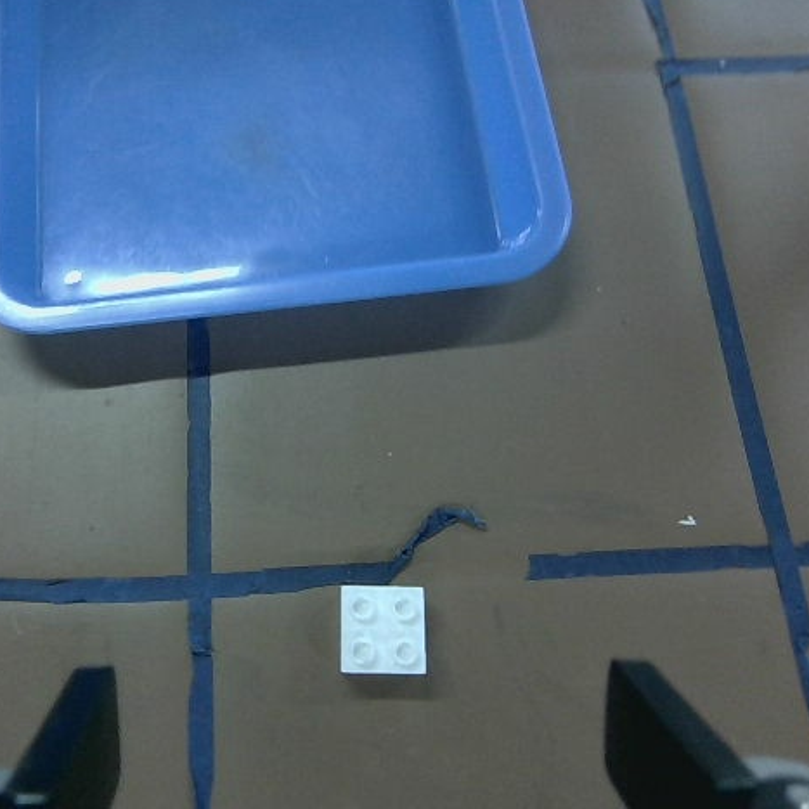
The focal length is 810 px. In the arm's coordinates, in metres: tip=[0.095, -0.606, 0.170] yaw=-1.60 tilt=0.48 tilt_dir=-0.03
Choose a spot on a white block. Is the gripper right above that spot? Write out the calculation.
White block: at (381, 617)
Where the gripper would land: (334, 694)
Offset right in the image: about 0.018 m
Offset up in the image: about 0.027 m
Image right, in the arm's axes = (cos(yaw), sin(yaw)) = (cos(-1.60), sin(-1.60)) = (-0.029, -1.000)
Image up, in the arm's axes = (-sin(yaw), cos(yaw)) = (1.000, -0.029)
Move = offset right * image right + offset up * image up = 0.018 * (-0.029, -1.000) + 0.027 * (1.000, -0.029) = (0.026, -0.019) m
Goal = tip + move = (0.095, -0.606) + (0.026, -0.019) = (0.121, -0.625) m
Distance to move = sqrt(0.026^2 + (-0.019)^2) = 0.032 m
Lined up (within 0.02 m)? 0.032 >= 0.02, so no
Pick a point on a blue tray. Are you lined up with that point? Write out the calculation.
Blue tray: at (196, 146)
Where the gripper would land: (334, 694)
Offset right in the image: about -0.060 m
Offset up in the image: about 0.255 m
Image right, in the arm's axes = (cos(yaw), sin(yaw)) = (cos(-1.60), sin(-1.60)) = (-0.029, -1.000)
Image up, in the arm's axes = (-sin(yaw), cos(yaw)) = (1.000, -0.029)
Move = offset right * image right + offset up * image up = -0.060 * (-0.029, -1.000) + 0.255 * (1.000, -0.029) = (0.257, 0.053) m
Goal = tip + move = (0.095, -0.606) + (0.257, 0.053) = (0.352, -0.553) m
Distance to move = sqrt(0.257^2 + 0.053^2) = 0.262 m
Lined up (within 0.02 m)? 0.262 >= 0.02, so no
